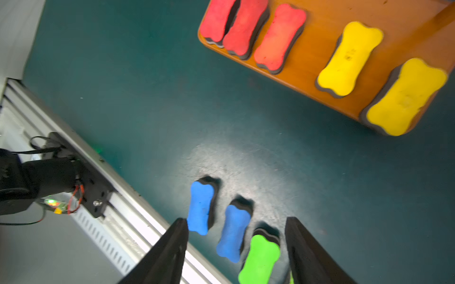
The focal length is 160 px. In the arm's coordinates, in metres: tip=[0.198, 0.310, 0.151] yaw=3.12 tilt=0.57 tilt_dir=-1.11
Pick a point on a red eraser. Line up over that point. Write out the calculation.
Red eraser: at (285, 31)
Where the gripper would land: (262, 181)
Error right in the picture ≈ 0.030 m
Error up in the picture ≈ 0.175 m
Picture right, in the arm's axes = (cos(yaw), sin(yaw)) = (cos(3.12), sin(3.12)) = (-1.000, 0.022)
Picture up, in the arm's axes = (-sin(yaw), cos(yaw)) = (-0.022, -1.000)
Move = error right × picture right + error up × picture up = 0.030 × (-1.000, 0.022) + 0.175 × (-0.022, -1.000) = (-0.034, -0.174) m
Target = tip + move = (0.198, 0.310) + (-0.034, -0.174) = (0.164, 0.136) m
Distance to move = √((-0.034)² + (-0.174)²) = 0.177 m
Lined up before moving (within 0.02 m)? 0.177 ≥ 0.02, so no
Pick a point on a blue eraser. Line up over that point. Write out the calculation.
Blue eraser: at (239, 212)
Where the gripper would land: (262, 181)
Error right in the picture ≈ -0.029 m
Error up in the picture ≈ -0.037 m
Picture right, in the arm's axes = (cos(yaw), sin(yaw)) = (cos(3.12), sin(3.12)) = (-1.000, 0.022)
Picture up, in the arm's axes = (-sin(yaw), cos(yaw)) = (-0.022, -1.000)
Move = error right × picture right + error up × picture up = -0.029 × (-1.000, 0.022) + (-0.037) × (-0.022, -1.000) = (0.030, 0.036) m
Target = tip + move = (0.198, 0.310) + (0.030, 0.036) = (0.228, 0.346) m
Distance to move = √(0.030² + 0.036²) = 0.047 m
Lined up before moving (within 0.02 m)? 0.047 ≥ 0.02, so no
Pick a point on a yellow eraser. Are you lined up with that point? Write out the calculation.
Yellow eraser: at (359, 38)
Where the gripper would land: (262, 181)
Error right in the picture ≈ 0.107 m
Error up in the picture ≈ 0.155 m
Picture right, in the arm's axes = (cos(yaw), sin(yaw)) = (cos(3.12), sin(3.12)) = (-1.000, 0.022)
Picture up, in the arm's axes = (-sin(yaw), cos(yaw)) = (-0.022, -1.000)
Move = error right × picture right + error up × picture up = 0.107 × (-1.000, 0.022) + 0.155 × (-0.022, -1.000) = (-0.110, -0.153) m
Target = tip + move = (0.198, 0.310) + (-0.110, -0.153) = (0.088, 0.157) m
Distance to move = √((-0.110)² + (-0.153)²) = 0.188 m
Lined up (within 0.02 m)? 0.188 ≥ 0.02, so no
